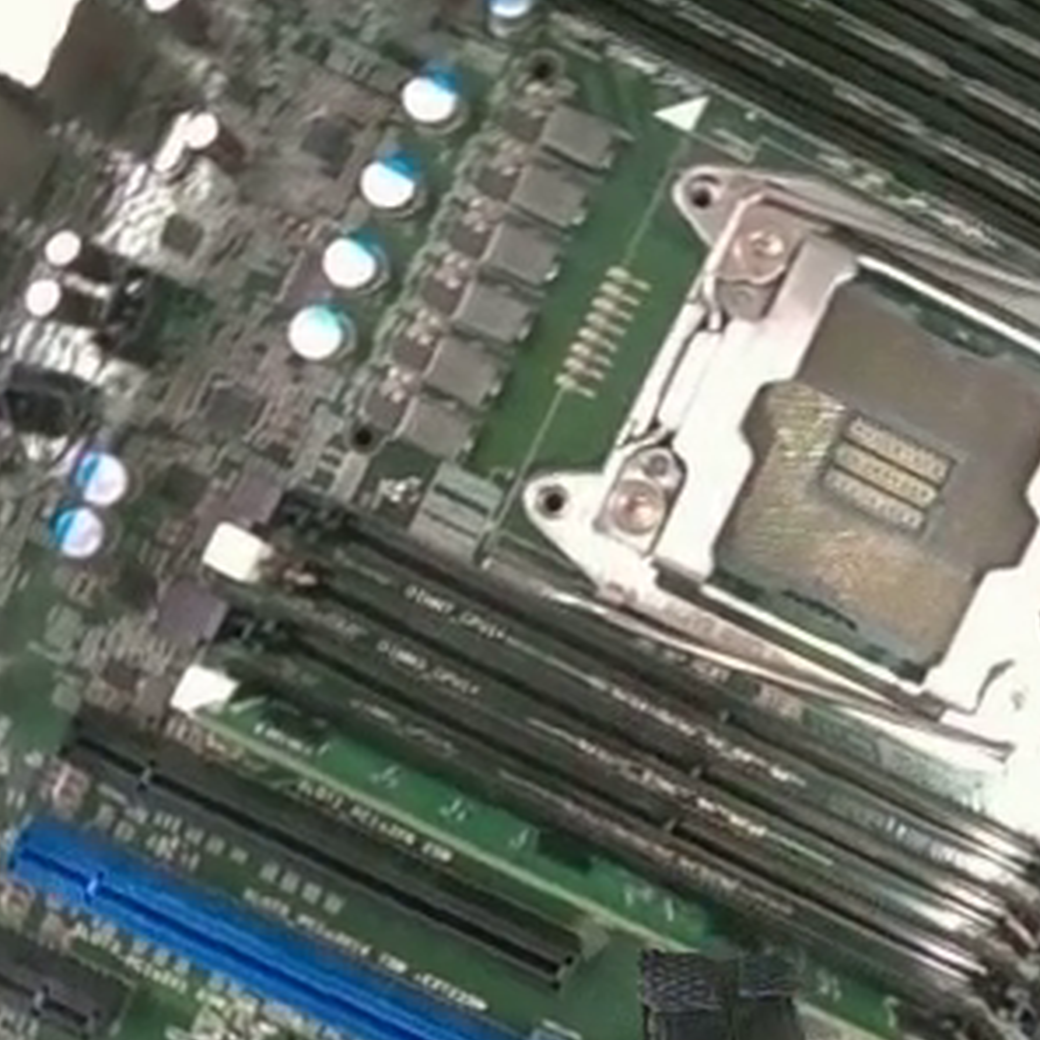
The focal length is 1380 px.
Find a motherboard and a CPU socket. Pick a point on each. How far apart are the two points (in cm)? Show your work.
Motherboard: pixel (702, 400), depth ≈ 21.8 cm
CPU socket: pixel (887, 470), depth ≈ 22.6 cm
Offset in the image plane ≈ 3.2 cm
Depth offset = 22.6 - 21.8 = 0.8 cm
Distance = sqrt(offset in the image plane^2 + depth offset^2) = sqrt(3.2^2 + 0.8^2) = 3.3 cm
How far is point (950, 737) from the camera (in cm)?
22.8
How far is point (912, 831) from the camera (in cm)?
22.9
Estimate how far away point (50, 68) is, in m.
0.195
